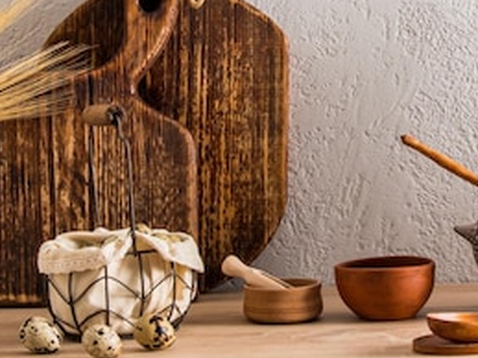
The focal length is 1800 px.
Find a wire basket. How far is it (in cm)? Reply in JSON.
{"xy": [119, 264], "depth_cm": 138.3}
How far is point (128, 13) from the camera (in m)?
1.570
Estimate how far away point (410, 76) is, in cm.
164.1
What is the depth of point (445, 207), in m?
1.640
